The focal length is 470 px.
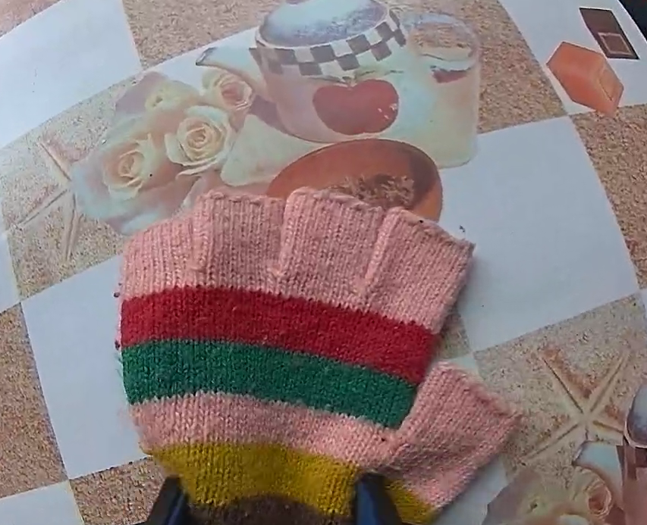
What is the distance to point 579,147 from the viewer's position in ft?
0.465

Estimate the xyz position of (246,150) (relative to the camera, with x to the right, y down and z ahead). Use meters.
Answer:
(-0.023, -0.036, 0.143)

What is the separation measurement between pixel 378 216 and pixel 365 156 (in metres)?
0.025

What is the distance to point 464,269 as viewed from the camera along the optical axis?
0.427 ft

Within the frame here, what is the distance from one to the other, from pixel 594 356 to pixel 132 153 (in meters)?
0.162

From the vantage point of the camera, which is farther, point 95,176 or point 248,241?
point 95,176

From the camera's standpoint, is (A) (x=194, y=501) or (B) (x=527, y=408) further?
(B) (x=527, y=408)

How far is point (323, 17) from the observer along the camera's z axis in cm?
15.2

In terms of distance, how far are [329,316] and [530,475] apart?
7.9cm

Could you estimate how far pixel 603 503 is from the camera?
12.0 cm

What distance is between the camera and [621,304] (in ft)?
0.432

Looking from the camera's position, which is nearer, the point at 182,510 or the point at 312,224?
the point at 182,510

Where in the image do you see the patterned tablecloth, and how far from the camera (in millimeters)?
(40,75), 152 millimeters

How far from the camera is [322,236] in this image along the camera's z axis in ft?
0.403

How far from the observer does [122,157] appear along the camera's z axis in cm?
14.4

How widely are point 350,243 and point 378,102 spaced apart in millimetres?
53

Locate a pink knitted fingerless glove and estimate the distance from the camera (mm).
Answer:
[284, 333], 115 mm

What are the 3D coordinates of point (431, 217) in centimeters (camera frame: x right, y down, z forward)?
(3.2, -1.4, 13.8)

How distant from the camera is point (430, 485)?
0.113m
